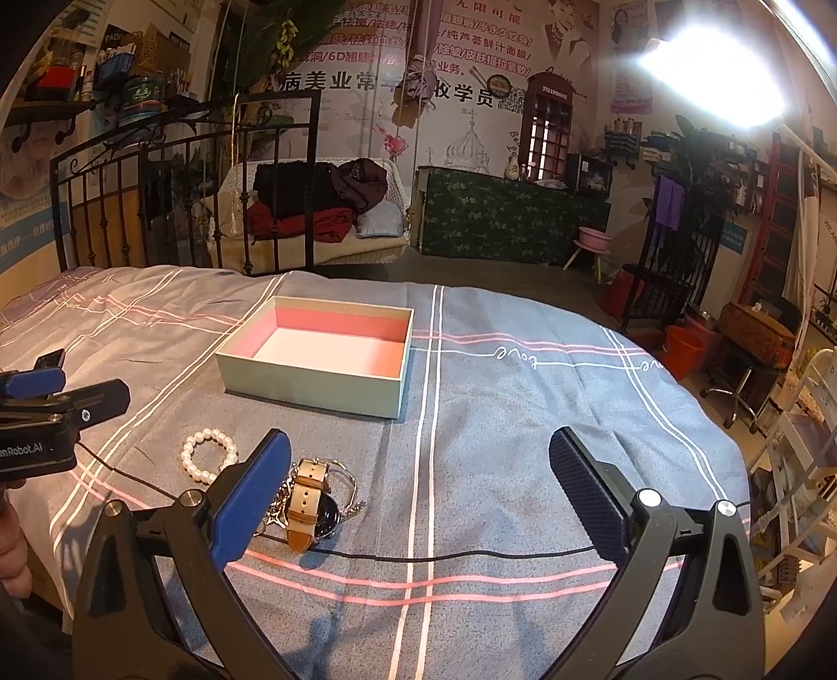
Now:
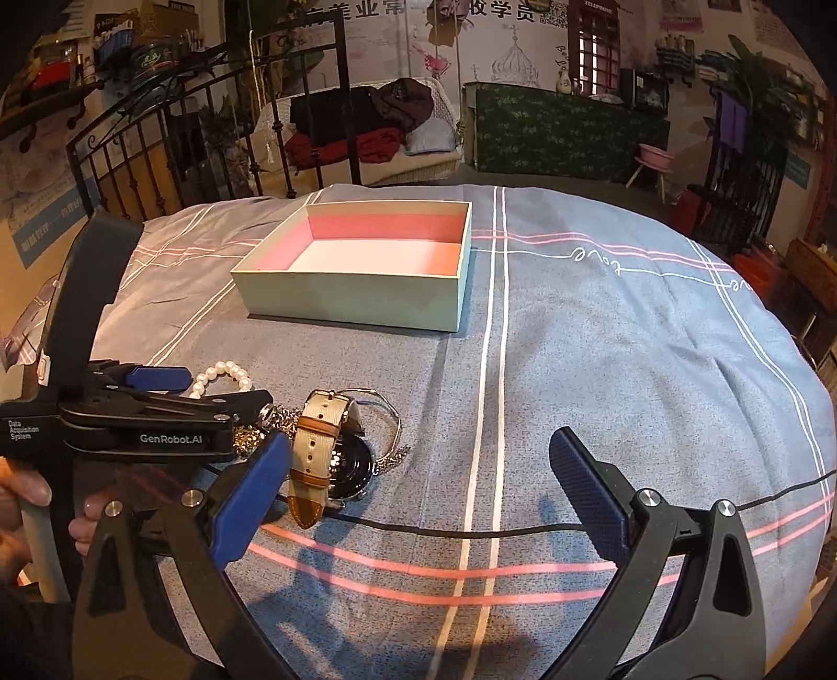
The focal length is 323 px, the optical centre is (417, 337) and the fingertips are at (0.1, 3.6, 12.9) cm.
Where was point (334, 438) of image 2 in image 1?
[320, 490]
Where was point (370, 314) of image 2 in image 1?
[330, 401]
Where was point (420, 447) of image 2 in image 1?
[372, 502]
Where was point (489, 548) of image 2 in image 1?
[427, 568]
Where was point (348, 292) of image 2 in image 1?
[312, 383]
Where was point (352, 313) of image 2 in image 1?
[315, 400]
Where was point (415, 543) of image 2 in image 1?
[374, 566]
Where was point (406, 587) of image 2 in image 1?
[371, 595]
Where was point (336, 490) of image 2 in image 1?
[316, 529]
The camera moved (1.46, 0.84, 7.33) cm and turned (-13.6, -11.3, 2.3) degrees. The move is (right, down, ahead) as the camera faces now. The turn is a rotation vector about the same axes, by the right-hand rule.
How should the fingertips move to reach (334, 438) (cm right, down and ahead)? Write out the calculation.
Match in image 1: (320, 490)
Lens distortion: too large to triangulate
Estimated depth ≈ 12.1 cm
Right of the camera ≈ -3.3 cm
Down from the camera ≈ 4.0 cm
Offset = (right, down, depth) − fingertips = (-3.3, 4.0, 12.1) − (0.1, 3.6, 12.9) = (-3.4, 0.4, -0.8) cm
Between the fingers? maybe
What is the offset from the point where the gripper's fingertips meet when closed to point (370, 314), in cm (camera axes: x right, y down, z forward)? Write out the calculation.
Match in image 1: (330, 401)
Lens distortion: too large to triangulate
Estimated depth ≈ 24.8 cm
Right of the camera = (x − centre x) × depth ÷ focal length = (370 − 417) × 24.8 ÷ 323 = -3.6 cm
Down from the camera = (y − centre y) × depth ÷ focal length = (314 − 337) × 24.8 ÷ 323 = -1.8 cm
Offset = (right, down, depth) − fingertips = (-3.6, -1.8, 24.8) − (0.1, 3.6, 12.9) = (-3.7, -5.4, 11.9) cm
Between the fingers? no
